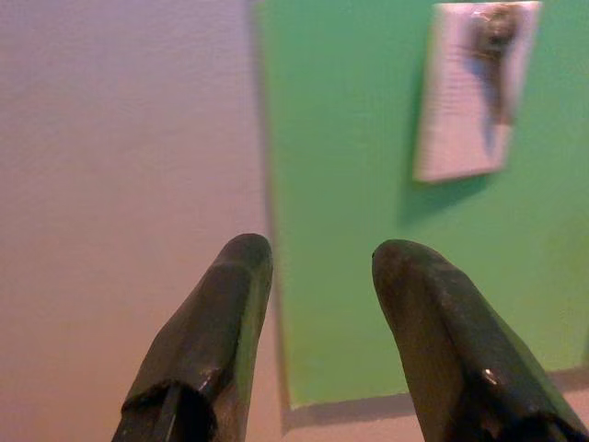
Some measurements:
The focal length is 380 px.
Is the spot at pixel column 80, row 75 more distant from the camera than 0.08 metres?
Yes

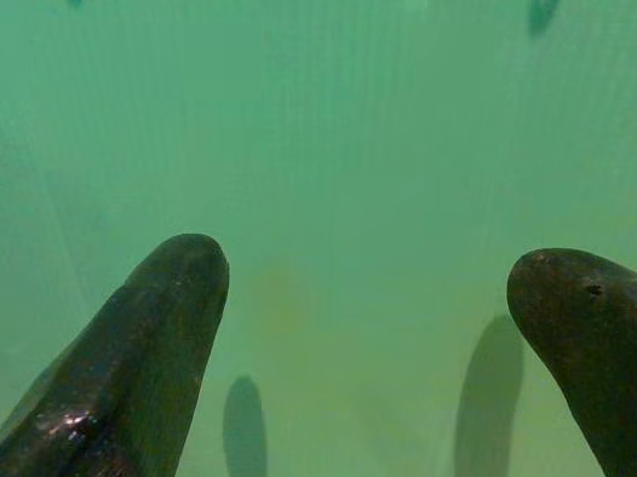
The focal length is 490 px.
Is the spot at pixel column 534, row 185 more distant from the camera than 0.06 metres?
Yes

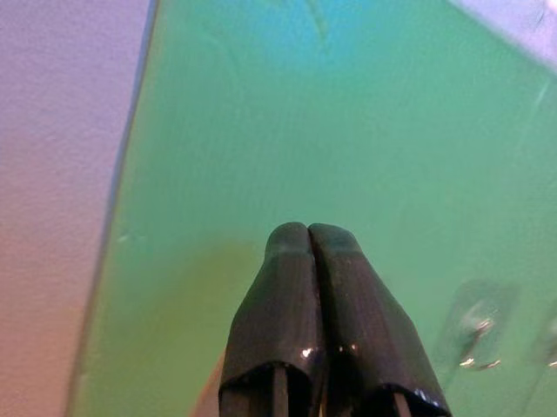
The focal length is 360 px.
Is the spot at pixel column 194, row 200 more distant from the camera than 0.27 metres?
No

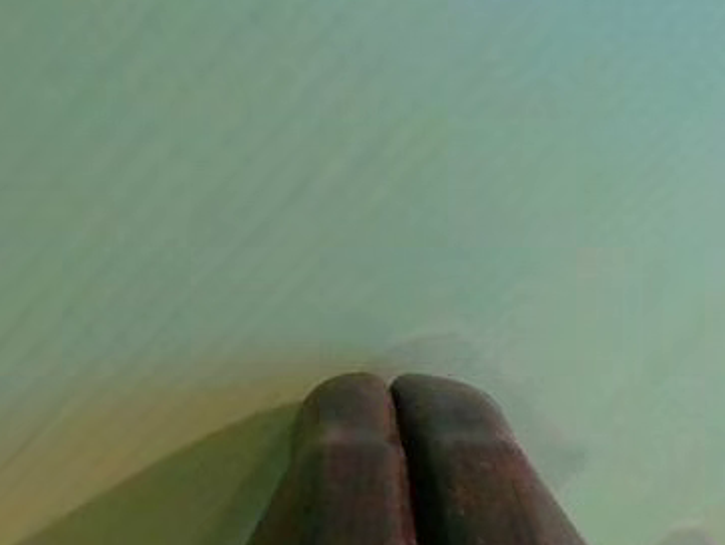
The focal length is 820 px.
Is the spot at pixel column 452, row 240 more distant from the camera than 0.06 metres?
Yes

